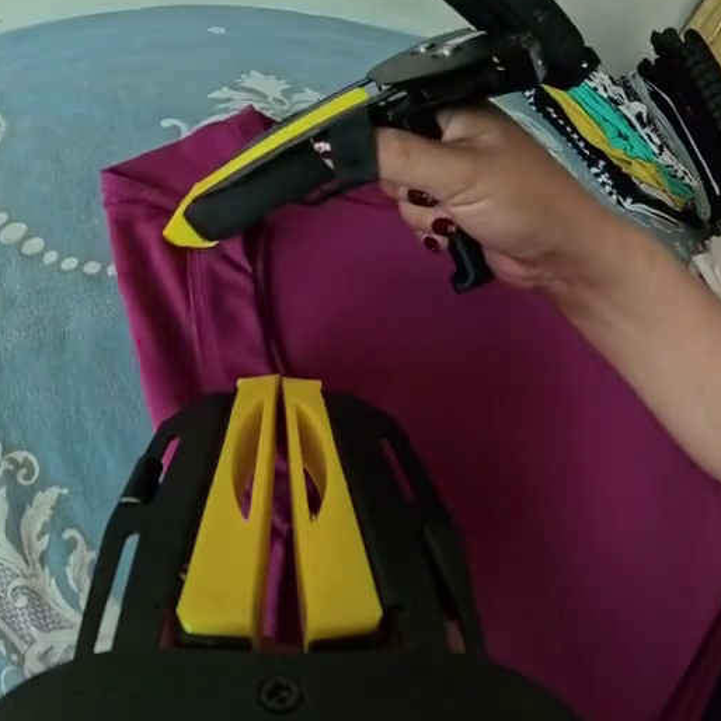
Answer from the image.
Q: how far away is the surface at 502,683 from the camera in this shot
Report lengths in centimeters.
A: 4.7
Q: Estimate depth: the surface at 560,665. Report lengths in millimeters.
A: 177
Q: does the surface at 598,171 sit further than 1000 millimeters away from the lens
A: Nope
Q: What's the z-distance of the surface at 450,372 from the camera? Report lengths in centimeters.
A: 24.0
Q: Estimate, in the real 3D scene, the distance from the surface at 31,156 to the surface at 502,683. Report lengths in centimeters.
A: 38.4
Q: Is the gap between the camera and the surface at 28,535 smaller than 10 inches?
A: Yep
